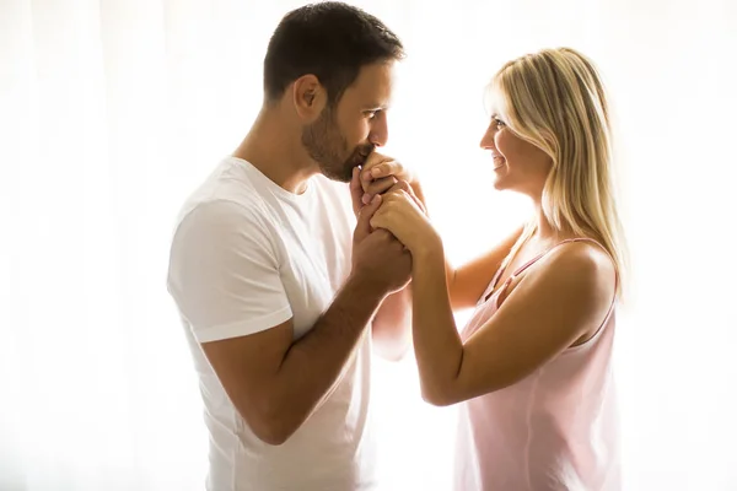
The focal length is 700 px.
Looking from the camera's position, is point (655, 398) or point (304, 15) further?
point (655, 398)

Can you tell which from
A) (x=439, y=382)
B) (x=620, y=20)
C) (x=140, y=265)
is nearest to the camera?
(x=439, y=382)

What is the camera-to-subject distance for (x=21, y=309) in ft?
6.09

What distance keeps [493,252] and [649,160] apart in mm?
401

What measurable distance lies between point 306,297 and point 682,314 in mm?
896

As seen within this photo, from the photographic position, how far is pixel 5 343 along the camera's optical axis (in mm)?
1902

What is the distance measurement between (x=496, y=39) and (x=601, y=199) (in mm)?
477

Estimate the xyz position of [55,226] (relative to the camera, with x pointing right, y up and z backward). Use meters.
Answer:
(-0.80, 0.05, -1.80)

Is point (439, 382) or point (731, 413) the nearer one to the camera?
point (439, 382)

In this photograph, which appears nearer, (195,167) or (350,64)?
(350,64)

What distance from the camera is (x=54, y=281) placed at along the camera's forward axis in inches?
71.7

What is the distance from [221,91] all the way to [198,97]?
63mm

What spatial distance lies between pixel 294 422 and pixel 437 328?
0.90 ft

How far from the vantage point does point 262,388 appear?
1.06 metres

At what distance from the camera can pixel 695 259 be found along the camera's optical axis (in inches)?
60.7

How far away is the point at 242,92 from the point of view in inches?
63.9

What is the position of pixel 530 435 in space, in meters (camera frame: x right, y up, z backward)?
(0.28, -0.33, -1.22)

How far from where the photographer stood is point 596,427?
1.28 m

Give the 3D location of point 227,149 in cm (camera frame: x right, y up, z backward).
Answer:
(-33, 23, -164)

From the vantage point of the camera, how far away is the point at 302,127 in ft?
3.92

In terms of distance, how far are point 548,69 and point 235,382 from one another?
736mm

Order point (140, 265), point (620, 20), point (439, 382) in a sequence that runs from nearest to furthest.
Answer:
1. point (439, 382)
2. point (620, 20)
3. point (140, 265)

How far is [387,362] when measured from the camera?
163 cm
